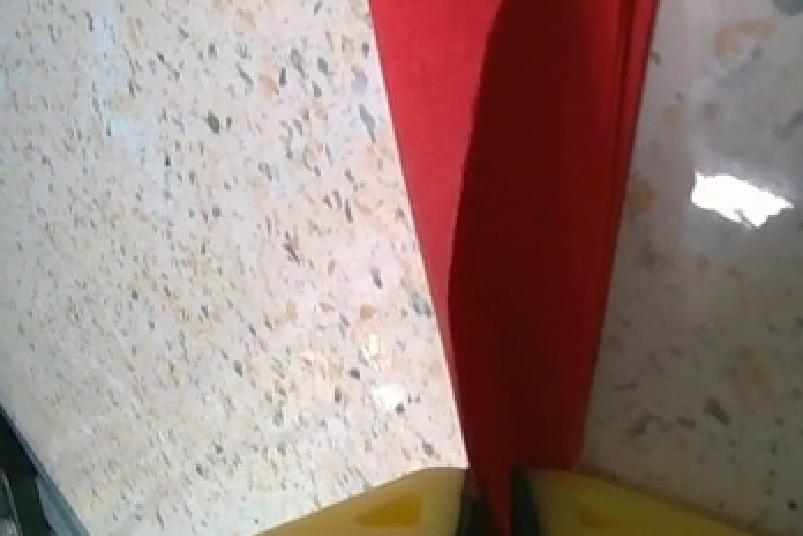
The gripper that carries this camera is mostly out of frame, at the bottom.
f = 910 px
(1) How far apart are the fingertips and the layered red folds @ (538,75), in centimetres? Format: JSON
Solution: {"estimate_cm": 4.6}
